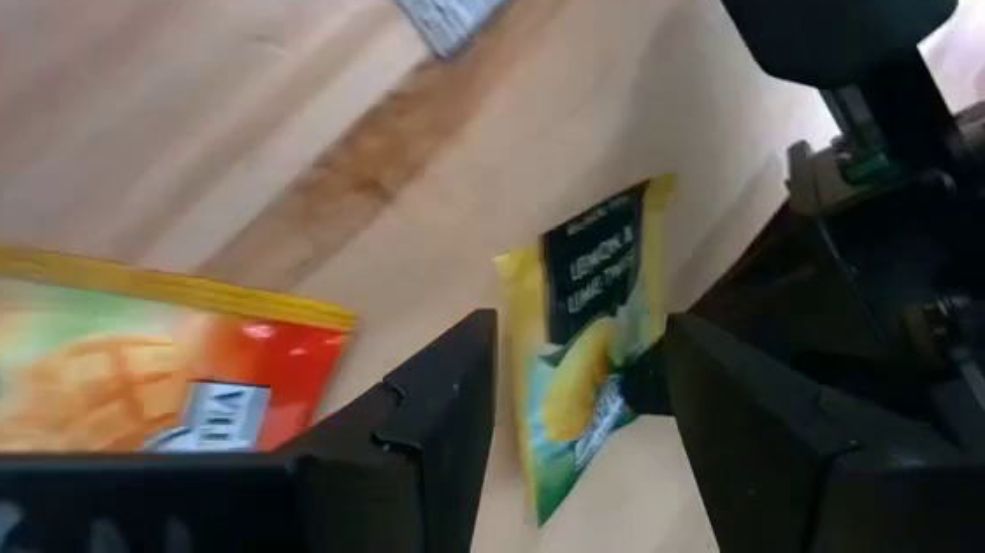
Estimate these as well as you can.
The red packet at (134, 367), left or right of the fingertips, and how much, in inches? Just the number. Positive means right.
-2.7

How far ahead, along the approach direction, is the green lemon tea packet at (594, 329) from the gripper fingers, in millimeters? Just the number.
24

